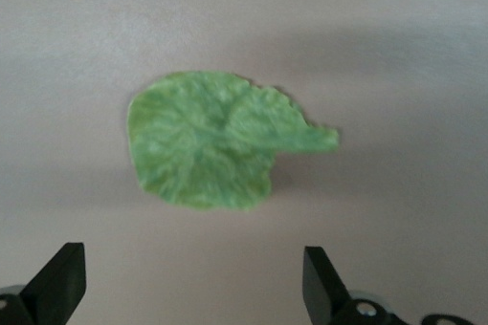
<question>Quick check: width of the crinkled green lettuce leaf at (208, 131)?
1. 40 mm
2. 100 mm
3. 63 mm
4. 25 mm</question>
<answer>2</answer>
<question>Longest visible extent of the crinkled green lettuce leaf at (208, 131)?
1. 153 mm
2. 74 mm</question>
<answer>1</answer>
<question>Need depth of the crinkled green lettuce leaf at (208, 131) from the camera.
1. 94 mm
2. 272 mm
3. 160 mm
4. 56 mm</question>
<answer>2</answer>
